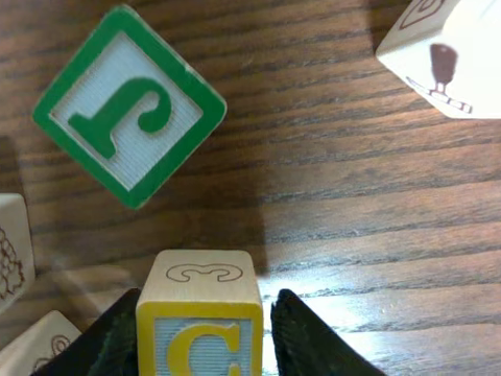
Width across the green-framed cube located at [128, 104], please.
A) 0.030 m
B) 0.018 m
A
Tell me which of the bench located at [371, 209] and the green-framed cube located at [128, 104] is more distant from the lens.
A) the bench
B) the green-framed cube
A
